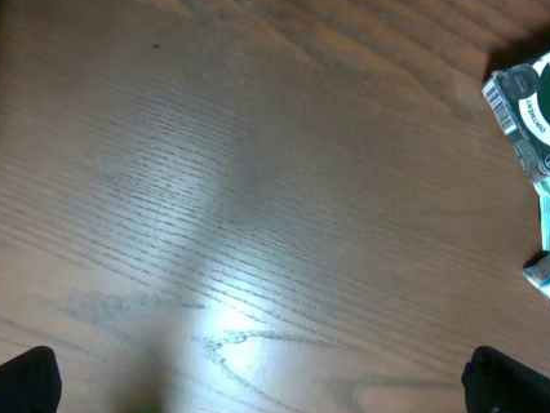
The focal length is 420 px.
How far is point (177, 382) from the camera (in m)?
0.335
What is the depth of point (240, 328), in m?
0.313
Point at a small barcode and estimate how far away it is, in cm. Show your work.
Pixel: (491, 89)
Edges: (487, 82), (511, 132)
Span in the image = sqrt((511 - 487)^2 + (132 - 82)^2) = 55 px
True span: about 3.1 cm
Depth = focal length * true span / span in the image = 420 * 3.1 / 55 = 23.7 cm
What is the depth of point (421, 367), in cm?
32.3
